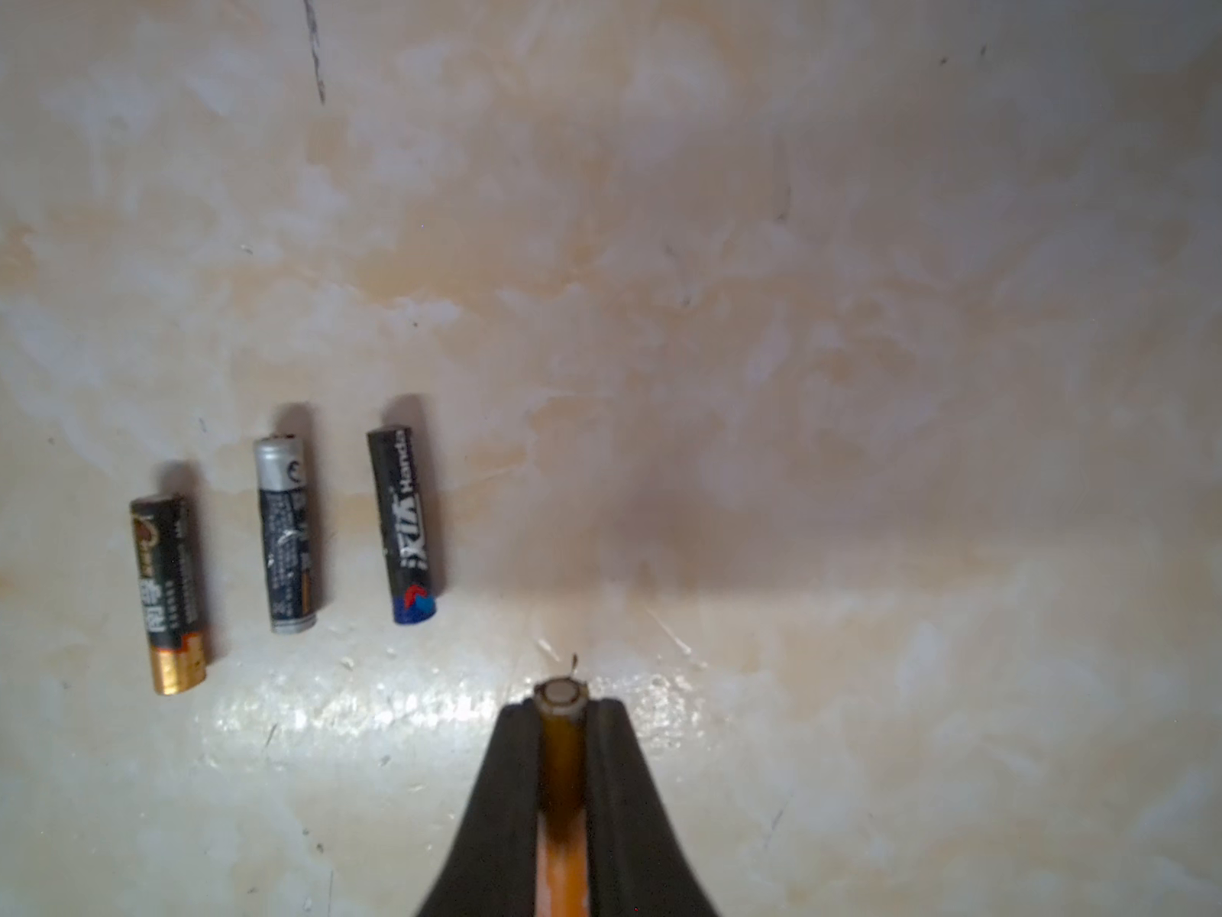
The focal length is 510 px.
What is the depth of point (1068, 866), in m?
0.140
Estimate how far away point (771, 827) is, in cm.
13.8
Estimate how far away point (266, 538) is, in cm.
11.9
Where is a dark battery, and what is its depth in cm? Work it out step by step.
Location: (392, 453)
Edges: (388, 426), (416, 622)
Apparent span = √((416 − 388)² + (622 − 426)²) = 198 px
Real span ≈ 4.3 cm
Depth = focal length × real span / apparent span = 510 × 4.3 / 198 = 11.1 cm
